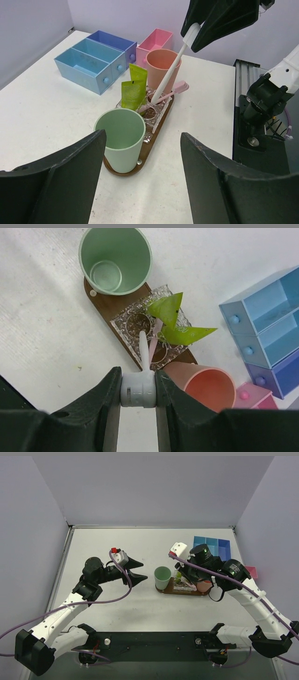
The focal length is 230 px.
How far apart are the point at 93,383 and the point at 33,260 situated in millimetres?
240

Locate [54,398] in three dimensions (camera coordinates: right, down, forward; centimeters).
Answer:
(-17.4, 10.9, 40.4)

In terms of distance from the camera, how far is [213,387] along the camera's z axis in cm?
36.5

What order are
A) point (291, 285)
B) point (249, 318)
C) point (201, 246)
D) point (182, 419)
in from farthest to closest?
point (291, 285)
point (201, 246)
point (249, 318)
point (182, 419)

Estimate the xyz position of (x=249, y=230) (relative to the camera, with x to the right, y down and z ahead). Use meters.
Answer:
(0.214, -0.234, 0.487)

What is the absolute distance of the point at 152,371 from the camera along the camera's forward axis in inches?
5.83

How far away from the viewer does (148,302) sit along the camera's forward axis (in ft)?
1.075

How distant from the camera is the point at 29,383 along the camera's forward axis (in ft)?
1.276

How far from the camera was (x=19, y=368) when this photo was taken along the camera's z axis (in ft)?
1.255

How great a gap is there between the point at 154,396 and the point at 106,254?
296 mm

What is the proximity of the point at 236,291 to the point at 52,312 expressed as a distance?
37.8cm

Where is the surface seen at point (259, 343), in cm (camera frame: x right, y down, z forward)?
(20.8, 0.6, 43.0)

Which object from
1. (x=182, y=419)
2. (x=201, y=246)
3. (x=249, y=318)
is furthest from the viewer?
(x=201, y=246)

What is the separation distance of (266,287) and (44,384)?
50.4cm

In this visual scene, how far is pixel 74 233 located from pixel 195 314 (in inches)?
10.86

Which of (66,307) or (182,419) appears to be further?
(66,307)

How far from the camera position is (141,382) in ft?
0.440

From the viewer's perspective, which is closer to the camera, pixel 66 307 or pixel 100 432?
pixel 100 432

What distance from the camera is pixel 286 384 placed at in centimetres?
48.6

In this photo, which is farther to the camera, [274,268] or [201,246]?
[274,268]

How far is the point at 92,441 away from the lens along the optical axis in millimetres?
56

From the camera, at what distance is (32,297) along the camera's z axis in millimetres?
378

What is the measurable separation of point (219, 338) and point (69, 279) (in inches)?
12.73
